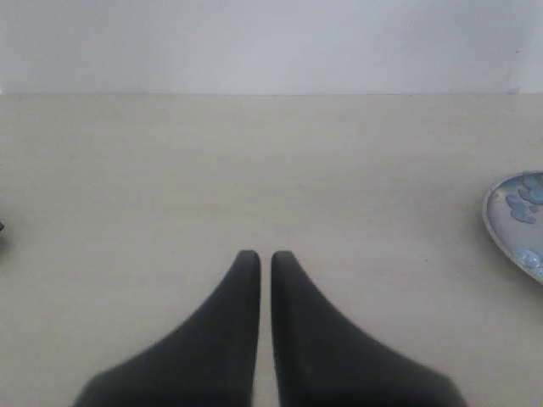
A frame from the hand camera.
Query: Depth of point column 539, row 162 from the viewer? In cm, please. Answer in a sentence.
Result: The z-distance from the camera to point column 539, row 162 is 49.0 centimetres.
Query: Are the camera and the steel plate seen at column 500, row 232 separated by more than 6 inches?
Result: yes
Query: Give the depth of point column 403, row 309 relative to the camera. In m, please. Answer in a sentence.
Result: The depth of point column 403, row 309 is 0.319 metres.
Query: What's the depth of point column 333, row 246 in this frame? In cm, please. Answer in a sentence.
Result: The z-distance from the camera to point column 333, row 246 is 38.0 centimetres.
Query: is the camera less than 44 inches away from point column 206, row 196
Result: yes
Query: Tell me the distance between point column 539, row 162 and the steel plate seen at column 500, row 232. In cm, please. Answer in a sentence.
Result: The distance from point column 539, row 162 to the steel plate seen at column 500, row 232 is 17.8 centimetres.
